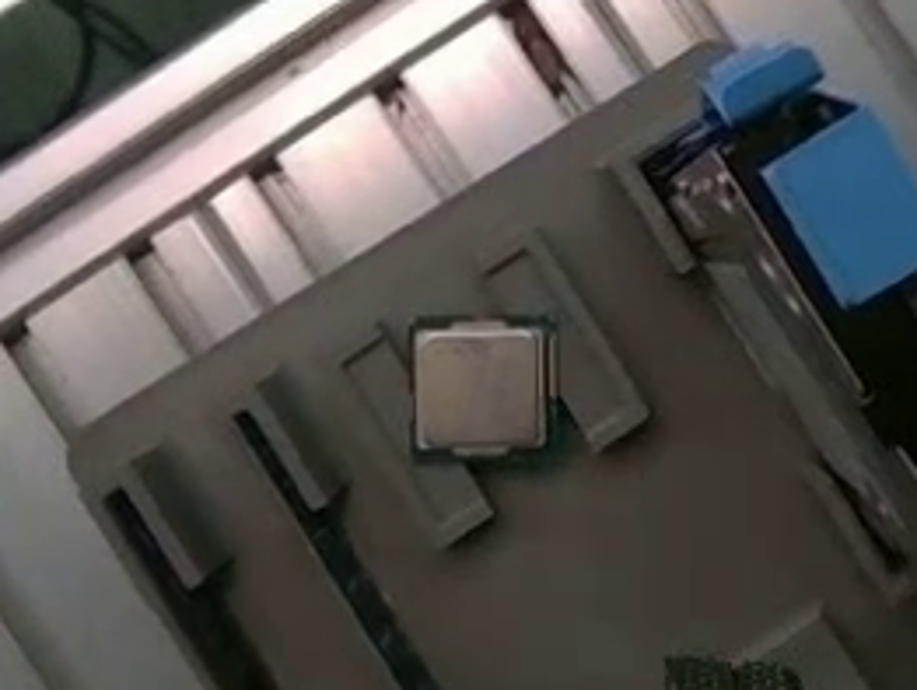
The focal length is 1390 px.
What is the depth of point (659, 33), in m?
0.38
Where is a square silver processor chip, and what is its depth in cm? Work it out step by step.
Position in the image: (481, 373)
Edge pixels: (416, 391), (555, 384)
Span in the image = sqrt((555 - 416)^2 + (391 - 384)^2) = 139 px
Physical span ≈ 3.5 cm
Depth = focal length * physical span / span in the image = 1390 * 3.5 / 139 = 35.0 cm
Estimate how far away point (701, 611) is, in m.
0.36
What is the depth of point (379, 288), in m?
0.36
